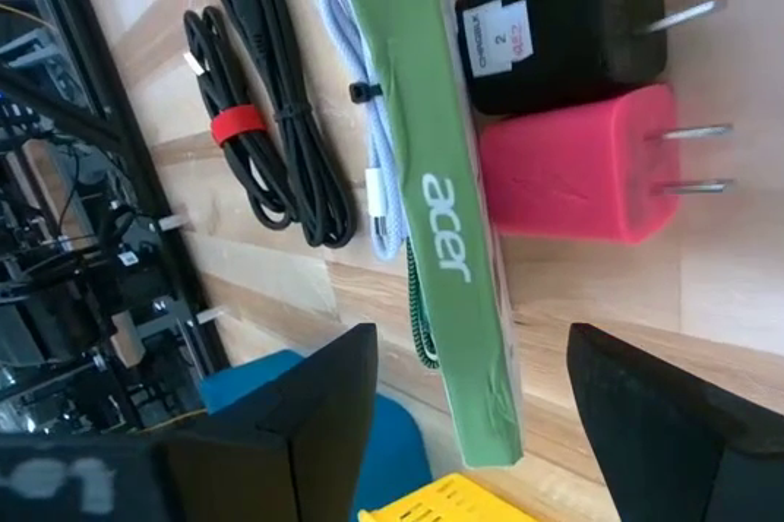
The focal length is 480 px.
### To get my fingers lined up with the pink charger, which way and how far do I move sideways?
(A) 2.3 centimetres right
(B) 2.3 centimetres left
A

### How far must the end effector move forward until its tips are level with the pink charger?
1.1 centimetres

